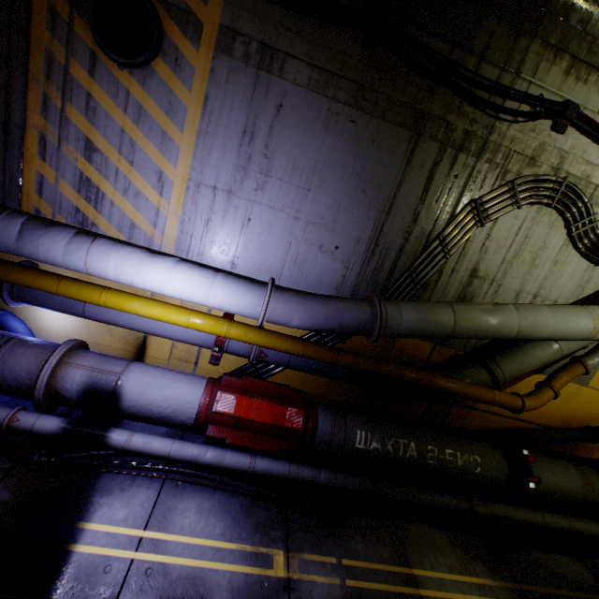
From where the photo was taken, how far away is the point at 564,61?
13.5 feet

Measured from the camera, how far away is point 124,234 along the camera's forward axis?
14.4 feet

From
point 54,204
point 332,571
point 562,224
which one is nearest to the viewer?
point 332,571

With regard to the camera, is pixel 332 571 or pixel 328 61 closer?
pixel 332 571

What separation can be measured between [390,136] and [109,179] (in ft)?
13.0

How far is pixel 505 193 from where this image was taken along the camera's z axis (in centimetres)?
455

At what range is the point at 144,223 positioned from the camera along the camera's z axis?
4.36 metres

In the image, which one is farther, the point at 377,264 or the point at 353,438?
the point at 377,264

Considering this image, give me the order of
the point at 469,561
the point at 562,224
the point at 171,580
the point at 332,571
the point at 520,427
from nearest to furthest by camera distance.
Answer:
the point at 171,580 < the point at 332,571 < the point at 469,561 < the point at 562,224 < the point at 520,427

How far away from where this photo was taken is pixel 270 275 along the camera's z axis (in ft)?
15.5

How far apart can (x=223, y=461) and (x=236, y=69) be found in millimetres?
4981

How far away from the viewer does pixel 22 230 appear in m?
3.16

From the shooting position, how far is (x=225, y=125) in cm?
405

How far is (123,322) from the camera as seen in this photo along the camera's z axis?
13.2 ft

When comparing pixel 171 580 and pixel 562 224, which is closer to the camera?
pixel 171 580

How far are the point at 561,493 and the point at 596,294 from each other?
11.2ft

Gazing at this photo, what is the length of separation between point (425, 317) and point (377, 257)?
1352 mm

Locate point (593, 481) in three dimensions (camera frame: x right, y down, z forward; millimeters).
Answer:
(5022, 3106, 5109)

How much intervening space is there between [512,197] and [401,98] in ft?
7.40

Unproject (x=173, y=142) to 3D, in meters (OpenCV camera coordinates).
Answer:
(-1.71, -2.13, 4.07)

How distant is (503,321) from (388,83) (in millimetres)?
3516

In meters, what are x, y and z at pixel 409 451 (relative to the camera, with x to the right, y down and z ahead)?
(1.64, 2.27, 4.47)

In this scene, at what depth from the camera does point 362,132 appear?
4199mm
